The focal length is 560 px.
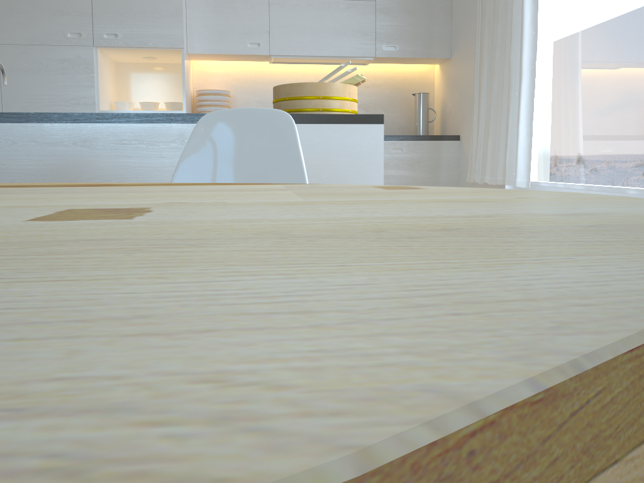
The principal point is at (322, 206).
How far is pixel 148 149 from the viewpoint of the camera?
2.14 meters

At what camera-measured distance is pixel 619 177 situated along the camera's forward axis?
8.27 ft

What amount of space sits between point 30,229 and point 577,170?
2.94 metres

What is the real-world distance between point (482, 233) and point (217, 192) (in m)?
0.43

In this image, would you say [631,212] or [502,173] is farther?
[502,173]

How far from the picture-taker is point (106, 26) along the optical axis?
3.77m

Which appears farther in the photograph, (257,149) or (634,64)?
(634,64)

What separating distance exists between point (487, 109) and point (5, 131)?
2643 millimetres

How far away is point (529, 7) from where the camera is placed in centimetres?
301

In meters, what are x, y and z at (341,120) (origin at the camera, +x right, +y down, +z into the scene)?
(0.08, -0.34, 2.23)

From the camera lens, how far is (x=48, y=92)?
3762mm

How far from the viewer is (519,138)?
3062 mm

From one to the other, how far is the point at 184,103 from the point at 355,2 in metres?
1.49

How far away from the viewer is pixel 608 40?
2.58 metres

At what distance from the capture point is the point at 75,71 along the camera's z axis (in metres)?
3.77

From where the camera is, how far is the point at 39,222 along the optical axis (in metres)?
0.33

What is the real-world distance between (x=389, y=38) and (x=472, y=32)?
2.10ft

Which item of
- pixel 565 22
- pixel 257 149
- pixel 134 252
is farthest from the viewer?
pixel 565 22

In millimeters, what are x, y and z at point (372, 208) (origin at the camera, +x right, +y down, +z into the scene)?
(38, 2, 418)

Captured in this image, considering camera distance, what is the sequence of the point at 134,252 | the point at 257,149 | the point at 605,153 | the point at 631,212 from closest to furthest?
the point at 134,252
the point at 631,212
the point at 257,149
the point at 605,153

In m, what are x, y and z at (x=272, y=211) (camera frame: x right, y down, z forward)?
(-0.04, 0.00, 0.40)

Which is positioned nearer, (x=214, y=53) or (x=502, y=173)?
(x=502, y=173)

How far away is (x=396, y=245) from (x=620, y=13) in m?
2.76
